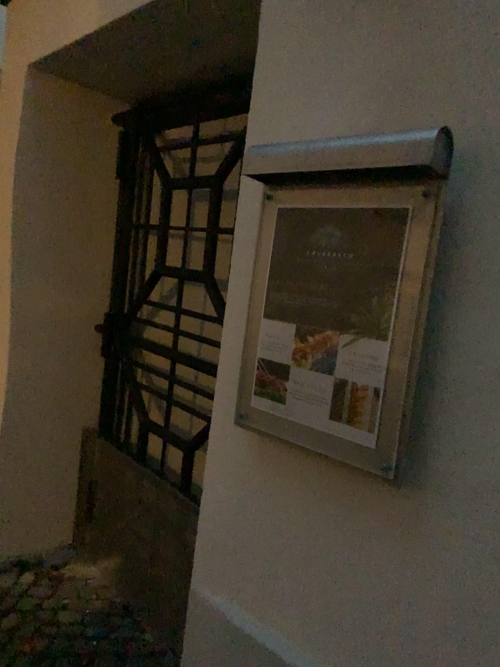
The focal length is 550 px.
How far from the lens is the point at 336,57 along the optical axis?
1.08 meters

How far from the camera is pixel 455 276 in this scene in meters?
0.92

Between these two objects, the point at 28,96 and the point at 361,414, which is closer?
the point at 361,414

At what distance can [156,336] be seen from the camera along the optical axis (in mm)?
2354

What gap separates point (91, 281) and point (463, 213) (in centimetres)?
193

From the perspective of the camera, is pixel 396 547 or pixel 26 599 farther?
pixel 26 599

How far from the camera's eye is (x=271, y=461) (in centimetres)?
118

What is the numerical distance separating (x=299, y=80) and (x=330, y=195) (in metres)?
0.29

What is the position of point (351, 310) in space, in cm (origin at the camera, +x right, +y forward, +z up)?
(18, 100, 3)

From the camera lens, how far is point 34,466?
2.48m

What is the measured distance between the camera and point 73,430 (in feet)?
8.41

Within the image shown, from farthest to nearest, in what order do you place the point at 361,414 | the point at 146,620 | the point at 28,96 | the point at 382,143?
the point at 28,96, the point at 146,620, the point at 361,414, the point at 382,143

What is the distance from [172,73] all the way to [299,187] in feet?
4.04

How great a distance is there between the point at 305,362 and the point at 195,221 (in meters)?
1.26

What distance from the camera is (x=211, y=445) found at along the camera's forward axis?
1.30 meters

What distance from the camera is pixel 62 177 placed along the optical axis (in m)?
2.37

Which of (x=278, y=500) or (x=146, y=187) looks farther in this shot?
(x=146, y=187)

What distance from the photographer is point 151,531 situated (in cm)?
210

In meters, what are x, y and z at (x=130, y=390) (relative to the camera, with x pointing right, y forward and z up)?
(-0.54, 2.49, -0.29)

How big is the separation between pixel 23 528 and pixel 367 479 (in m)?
2.01

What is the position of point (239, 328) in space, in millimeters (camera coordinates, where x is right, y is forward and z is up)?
(-21, 1217, -5)

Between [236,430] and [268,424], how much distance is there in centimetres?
13

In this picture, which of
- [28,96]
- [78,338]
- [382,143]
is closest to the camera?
[382,143]
